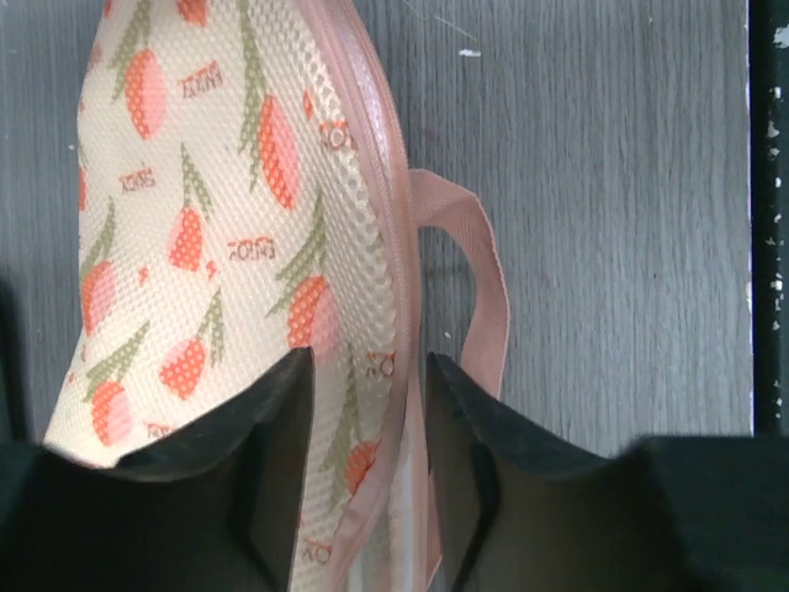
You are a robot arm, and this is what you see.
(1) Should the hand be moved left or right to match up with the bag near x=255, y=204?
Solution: With respect to the fingers, the bag near x=255, y=204 is located on the left.
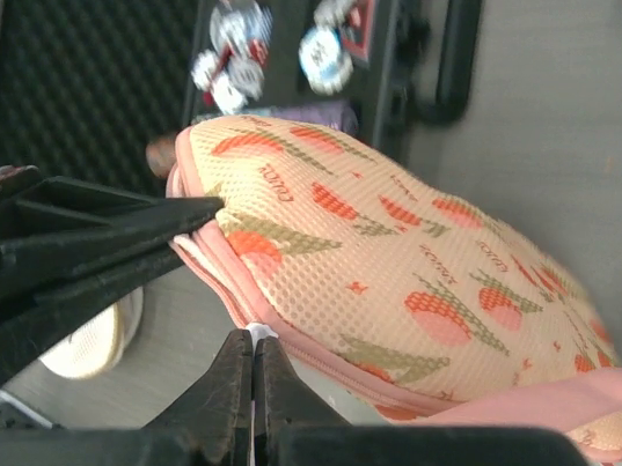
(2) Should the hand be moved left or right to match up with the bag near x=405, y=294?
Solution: With respect to the fingers, the bag is located on the right.
